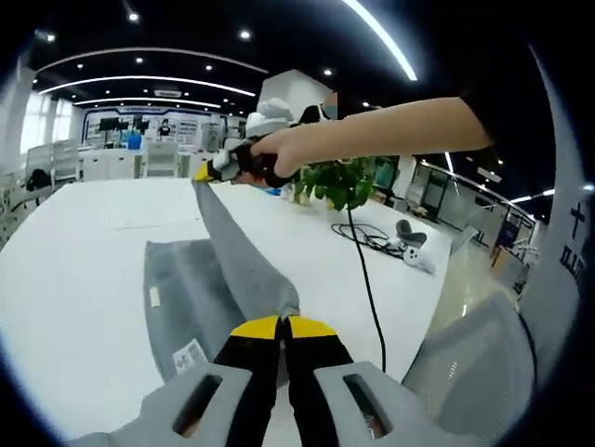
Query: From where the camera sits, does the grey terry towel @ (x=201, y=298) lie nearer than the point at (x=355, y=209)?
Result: yes
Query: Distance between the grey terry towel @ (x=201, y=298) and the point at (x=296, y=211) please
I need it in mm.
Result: 606 mm
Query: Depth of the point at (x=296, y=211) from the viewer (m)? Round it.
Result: 0.83 m
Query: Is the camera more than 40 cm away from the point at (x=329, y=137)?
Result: no
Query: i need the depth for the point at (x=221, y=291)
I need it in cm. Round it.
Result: 30 cm
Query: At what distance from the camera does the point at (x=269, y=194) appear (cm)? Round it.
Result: 102 cm
